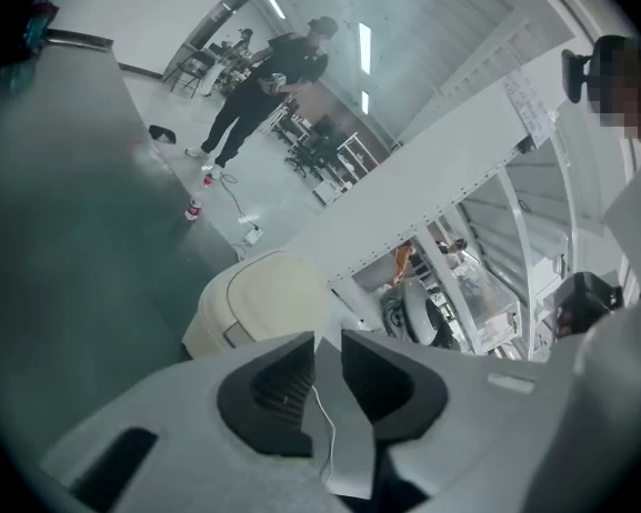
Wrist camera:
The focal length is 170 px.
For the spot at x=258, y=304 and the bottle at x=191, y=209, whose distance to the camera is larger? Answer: the bottle
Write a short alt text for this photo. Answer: A tilted wide-angle view past a gripper shows a person standing in a bright workspace with desks and equipment behind them.
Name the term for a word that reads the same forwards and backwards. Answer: A palindrome
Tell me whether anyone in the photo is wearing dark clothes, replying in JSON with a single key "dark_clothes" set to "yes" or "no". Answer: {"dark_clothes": "yes"}
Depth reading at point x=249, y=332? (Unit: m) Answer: ~0.224m
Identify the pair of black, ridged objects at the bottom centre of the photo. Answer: They are the jaws of a gripper.
